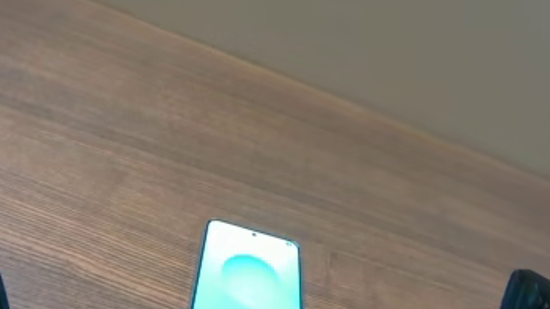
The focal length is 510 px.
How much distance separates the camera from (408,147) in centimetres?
59.9

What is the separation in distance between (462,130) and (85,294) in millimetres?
506

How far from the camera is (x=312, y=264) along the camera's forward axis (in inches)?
15.00

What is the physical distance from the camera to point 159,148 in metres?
0.42

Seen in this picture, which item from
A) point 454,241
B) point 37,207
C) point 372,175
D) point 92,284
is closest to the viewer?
point 92,284

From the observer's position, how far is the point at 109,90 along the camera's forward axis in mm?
463

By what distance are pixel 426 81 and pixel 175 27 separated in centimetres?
30.9

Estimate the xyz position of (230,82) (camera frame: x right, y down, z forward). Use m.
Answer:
(-0.049, -0.080, 0.562)

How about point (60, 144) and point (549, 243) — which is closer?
point (60, 144)

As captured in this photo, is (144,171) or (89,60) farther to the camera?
(89,60)

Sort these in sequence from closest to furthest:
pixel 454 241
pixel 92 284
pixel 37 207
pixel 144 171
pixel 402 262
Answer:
pixel 92 284 → pixel 37 207 → pixel 144 171 → pixel 402 262 → pixel 454 241

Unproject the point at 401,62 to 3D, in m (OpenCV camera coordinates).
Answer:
(0.149, -0.110, 0.604)

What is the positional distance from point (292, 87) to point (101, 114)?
0.25 metres

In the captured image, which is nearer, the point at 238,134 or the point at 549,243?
the point at 238,134

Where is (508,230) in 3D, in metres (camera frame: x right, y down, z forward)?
(0.236, 0.077, 0.528)

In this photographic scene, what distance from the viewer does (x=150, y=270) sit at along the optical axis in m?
0.32

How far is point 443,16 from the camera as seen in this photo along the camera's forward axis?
0.57m

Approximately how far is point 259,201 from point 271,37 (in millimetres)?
256

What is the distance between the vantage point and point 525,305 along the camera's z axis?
0.299ft

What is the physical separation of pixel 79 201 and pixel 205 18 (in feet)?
1.05

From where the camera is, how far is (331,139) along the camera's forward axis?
54.3cm

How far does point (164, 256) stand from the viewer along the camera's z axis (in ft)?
1.10

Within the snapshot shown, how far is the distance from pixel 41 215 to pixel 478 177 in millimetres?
474
